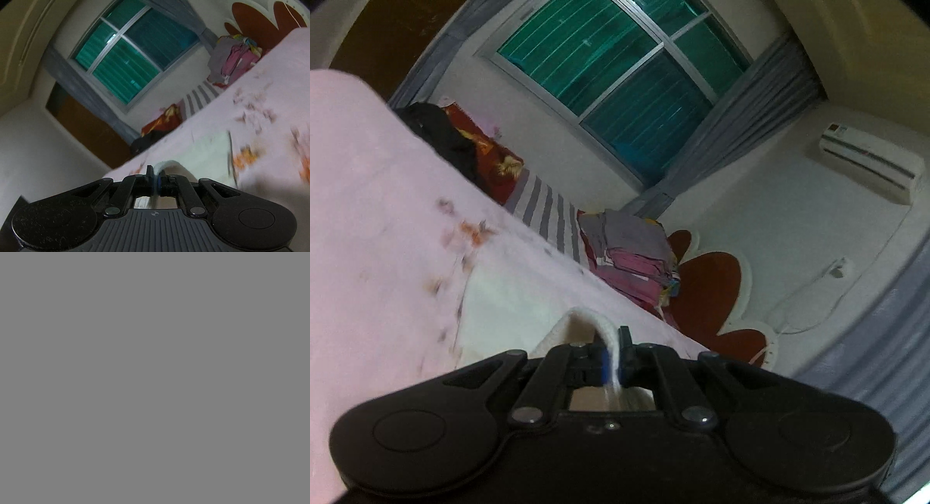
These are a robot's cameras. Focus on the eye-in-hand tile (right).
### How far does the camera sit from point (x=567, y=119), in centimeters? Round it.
About 167 centimeters from the camera.

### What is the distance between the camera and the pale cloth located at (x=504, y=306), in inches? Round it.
Somewhere near 14 inches.

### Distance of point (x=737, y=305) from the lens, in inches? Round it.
Maybe 57 inches.

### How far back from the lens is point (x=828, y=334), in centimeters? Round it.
Close to 102 centimeters.

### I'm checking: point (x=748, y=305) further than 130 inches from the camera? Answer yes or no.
No.

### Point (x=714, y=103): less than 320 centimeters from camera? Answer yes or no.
Yes.

